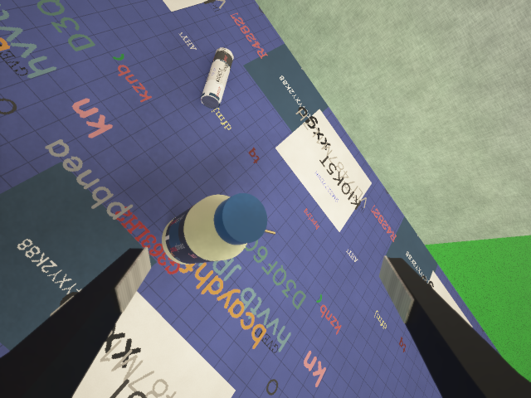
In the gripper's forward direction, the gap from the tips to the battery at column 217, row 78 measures 223 mm.
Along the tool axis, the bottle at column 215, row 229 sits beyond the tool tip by 46 mm.
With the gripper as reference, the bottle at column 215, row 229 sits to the left.
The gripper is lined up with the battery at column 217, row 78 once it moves 56 mm to the left and 71 mm up.
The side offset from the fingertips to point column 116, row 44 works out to 148 mm to the left.
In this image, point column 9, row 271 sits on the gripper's left.
